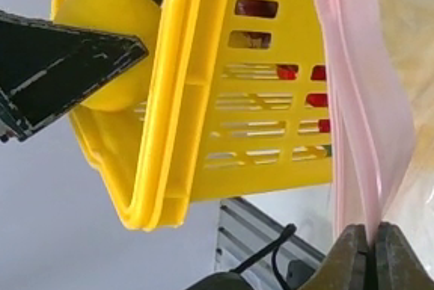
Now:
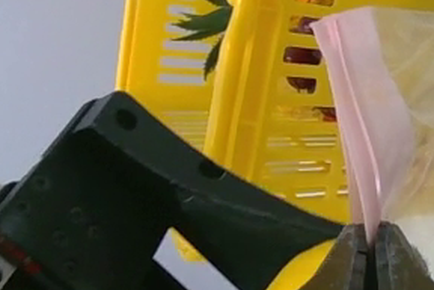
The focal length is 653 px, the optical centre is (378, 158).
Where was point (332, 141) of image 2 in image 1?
[290, 100]
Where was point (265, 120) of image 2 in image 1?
[215, 77]
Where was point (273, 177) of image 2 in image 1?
[222, 138]
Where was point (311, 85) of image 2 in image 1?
[265, 40]
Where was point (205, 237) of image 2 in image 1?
moved
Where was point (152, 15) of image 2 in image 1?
out of view
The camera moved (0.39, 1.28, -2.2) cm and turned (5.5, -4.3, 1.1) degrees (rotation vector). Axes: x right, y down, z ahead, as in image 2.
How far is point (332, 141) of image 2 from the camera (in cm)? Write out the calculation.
In image 1: (290, 100)
Lens distortion: small
With the camera's turn undone = (290, 100) rotated by (-5.5, 4.3, -1.1) degrees = (339, 164)
Parallax in y = 164 − 141 = 23 px
Pixels from centre = 164 − 158 = 6 px
Depth = (focal length × move down − pixels from centre × move ahead) / parallax = (653 × 1.28 − 6 × (-2.2)) / 23 = (835.84 − (-13.2)) / 23 = 849.04 / 23 = 36.9 cm
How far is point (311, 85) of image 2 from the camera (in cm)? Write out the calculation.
In image 1: (265, 40)
Lens distortion: small
With the camera's turn undone = (265, 40) rotated by (-5.5, 4.3, -1.1) degrees = (314, 106)
Parallax in y = 106 − 85 = 21 px
Pixels from centre = 106 − 158 = -52 px
Depth = (focal length × move down − pixels from centre × move ahead) / parallax = (653 × 1.28 − (-52) × (-2.2)) / 21 = (835.84 − 114.4) / 21 = 721.44 / 21 = 34.4 cm
